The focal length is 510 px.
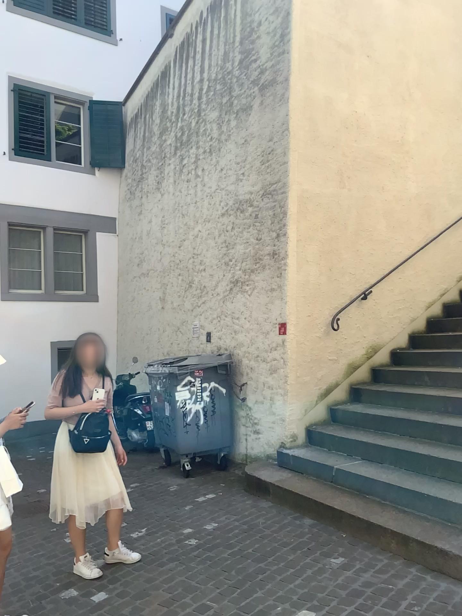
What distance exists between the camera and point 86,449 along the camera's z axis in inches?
141

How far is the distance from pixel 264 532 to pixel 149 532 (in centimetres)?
93

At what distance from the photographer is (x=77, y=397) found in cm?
351

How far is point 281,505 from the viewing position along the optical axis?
4.33 metres

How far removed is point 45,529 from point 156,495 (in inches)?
40.8

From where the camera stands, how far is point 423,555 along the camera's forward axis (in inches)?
124

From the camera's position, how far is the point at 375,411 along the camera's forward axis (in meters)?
4.92

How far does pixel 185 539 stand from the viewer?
12.6 ft

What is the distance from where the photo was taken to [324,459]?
455 centimetres

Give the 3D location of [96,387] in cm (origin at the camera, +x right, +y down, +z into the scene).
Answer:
(-94, 56, 357)

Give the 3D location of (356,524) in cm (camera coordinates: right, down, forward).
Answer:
(90, 159, 374)

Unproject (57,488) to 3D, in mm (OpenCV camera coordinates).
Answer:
(-1148, 1201, 3389)

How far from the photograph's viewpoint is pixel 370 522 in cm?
357

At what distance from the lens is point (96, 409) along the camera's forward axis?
358 centimetres
